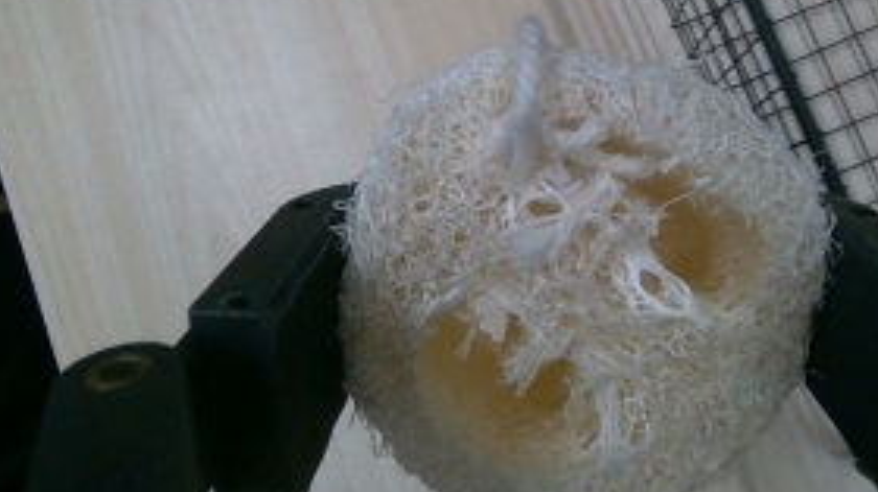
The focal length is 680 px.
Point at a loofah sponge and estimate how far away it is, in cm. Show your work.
Pixel: (584, 233)
Endpoints: (348, 222), (800, 363)
Apparent size = sqrt((800 - 348)^2 + (363 - 222)^2) = 473 px
Real size: about 5.1 cm
Distance = focal length * real size / apparent size = 680 * 5.1 / 473 = 7.3 cm
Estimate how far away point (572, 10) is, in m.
0.24
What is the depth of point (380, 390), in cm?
7.4
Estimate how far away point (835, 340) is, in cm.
8.0
